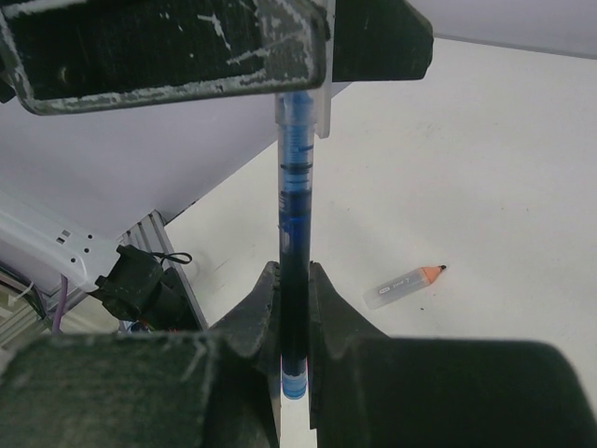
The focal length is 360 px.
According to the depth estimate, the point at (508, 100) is 56.5cm from the camera.
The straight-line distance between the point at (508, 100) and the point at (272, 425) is 64.0cm.
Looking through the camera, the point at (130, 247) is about 47.8cm away.
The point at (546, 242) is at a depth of 40.2cm.
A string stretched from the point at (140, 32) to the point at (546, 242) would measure 45.1cm.
